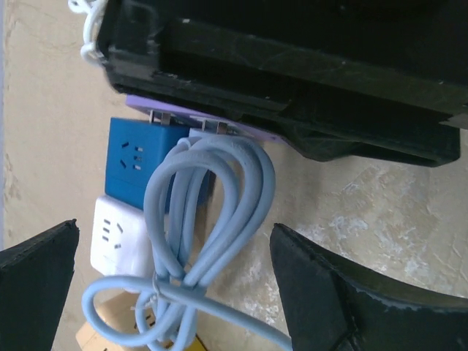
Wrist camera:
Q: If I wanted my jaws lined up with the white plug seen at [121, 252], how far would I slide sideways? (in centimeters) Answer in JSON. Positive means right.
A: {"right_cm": -4.0}
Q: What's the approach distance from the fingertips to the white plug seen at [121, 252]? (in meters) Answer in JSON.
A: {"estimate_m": 0.023}
